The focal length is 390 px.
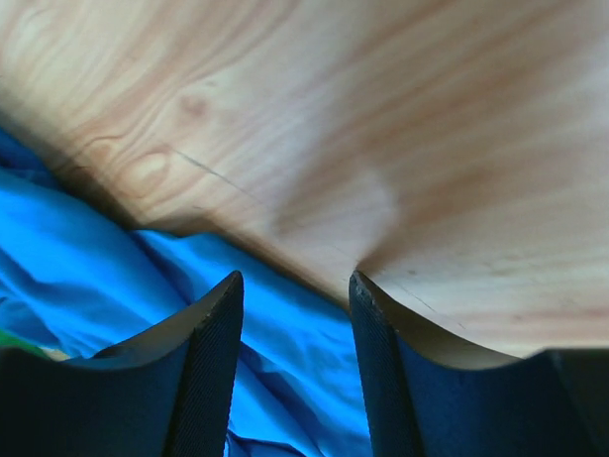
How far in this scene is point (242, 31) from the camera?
4.01 inches

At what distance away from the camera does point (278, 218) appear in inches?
5.67

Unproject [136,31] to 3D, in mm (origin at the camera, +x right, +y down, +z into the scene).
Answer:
(-52, -60, 116)

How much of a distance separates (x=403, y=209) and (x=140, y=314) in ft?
0.48

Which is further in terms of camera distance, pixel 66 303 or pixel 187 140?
pixel 66 303

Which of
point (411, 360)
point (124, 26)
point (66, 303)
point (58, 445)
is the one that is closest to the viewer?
point (58, 445)

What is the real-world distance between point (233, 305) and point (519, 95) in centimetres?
9.6

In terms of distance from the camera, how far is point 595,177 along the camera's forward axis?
0.09m

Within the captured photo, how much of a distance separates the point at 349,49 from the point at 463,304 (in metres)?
0.09

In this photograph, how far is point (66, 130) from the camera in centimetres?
16.3

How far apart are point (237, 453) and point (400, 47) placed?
358 mm

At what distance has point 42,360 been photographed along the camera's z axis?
0.04 m

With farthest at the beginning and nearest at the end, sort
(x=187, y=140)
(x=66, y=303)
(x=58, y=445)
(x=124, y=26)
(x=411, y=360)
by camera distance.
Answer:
(x=66, y=303), (x=187, y=140), (x=124, y=26), (x=411, y=360), (x=58, y=445)

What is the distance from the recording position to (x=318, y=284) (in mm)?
160

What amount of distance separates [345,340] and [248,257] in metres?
0.06

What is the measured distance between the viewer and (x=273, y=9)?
0.311ft

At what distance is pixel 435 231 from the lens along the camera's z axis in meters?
0.12

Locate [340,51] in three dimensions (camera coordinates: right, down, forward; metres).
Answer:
(0.009, -0.044, 0.095)

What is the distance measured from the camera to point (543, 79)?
3.21 inches

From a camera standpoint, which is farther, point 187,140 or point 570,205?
point 187,140

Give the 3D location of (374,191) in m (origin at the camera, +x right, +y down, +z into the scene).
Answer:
(0.022, -0.011, 0.118)

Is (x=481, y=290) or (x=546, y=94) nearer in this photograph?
(x=546, y=94)

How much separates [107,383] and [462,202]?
96 mm
